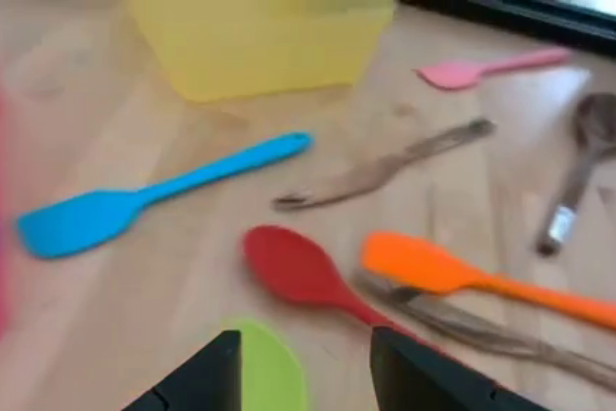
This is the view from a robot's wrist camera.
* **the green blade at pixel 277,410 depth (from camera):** 21.6 centimeters
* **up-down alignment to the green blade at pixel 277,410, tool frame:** 8.2 centimeters down
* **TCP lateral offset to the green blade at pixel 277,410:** 0.2 centimeters to the left
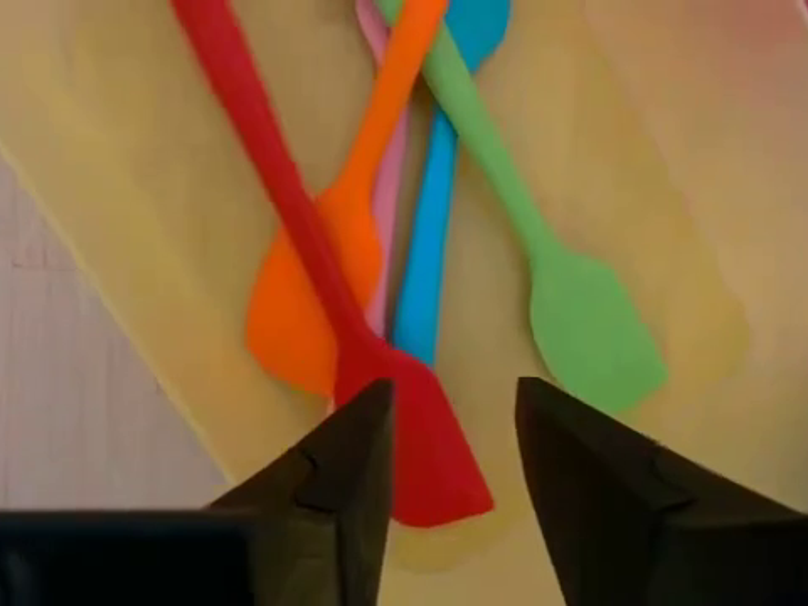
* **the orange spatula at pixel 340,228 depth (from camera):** 17.6 centimeters
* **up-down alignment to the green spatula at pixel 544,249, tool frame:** 0.6 centimeters up
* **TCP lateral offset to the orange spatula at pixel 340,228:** 3.0 centimeters to the left
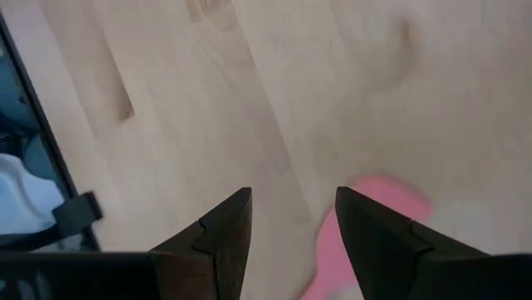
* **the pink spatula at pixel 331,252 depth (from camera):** 15.1 centimeters
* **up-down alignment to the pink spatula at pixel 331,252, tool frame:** 5.0 centimeters down
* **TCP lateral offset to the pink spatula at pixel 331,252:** 2.5 centimeters to the right
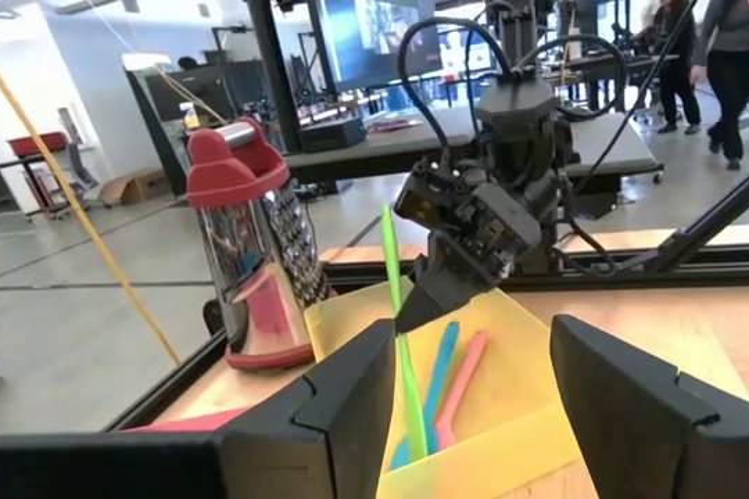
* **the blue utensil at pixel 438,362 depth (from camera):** 44.3 centimeters
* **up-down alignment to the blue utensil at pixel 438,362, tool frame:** 19.6 centimeters down
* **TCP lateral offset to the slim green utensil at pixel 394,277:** 3.8 centimeters to the left
